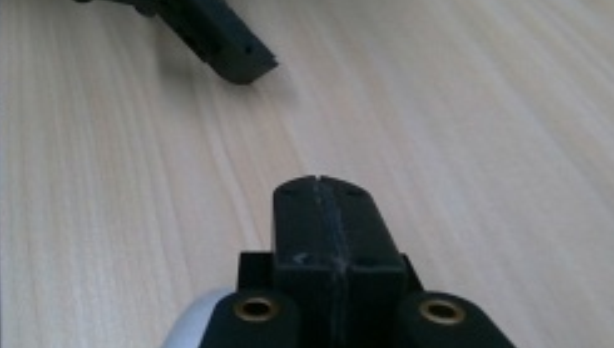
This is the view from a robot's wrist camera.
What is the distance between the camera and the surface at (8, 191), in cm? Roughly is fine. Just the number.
19
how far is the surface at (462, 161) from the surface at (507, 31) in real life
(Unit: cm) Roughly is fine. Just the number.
7
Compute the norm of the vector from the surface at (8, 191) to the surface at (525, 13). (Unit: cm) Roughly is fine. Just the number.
21
